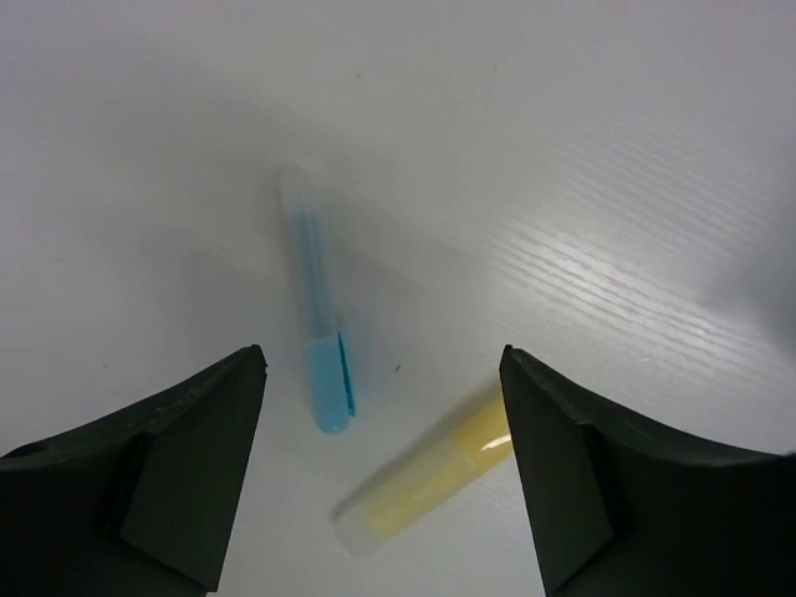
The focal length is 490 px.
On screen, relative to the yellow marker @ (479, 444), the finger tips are higher.
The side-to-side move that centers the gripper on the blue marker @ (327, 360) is 26 mm left.
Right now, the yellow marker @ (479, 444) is 90 mm from the gripper tips.
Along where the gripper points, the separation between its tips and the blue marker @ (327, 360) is 38 mm.
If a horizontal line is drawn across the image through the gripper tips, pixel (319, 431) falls below it.
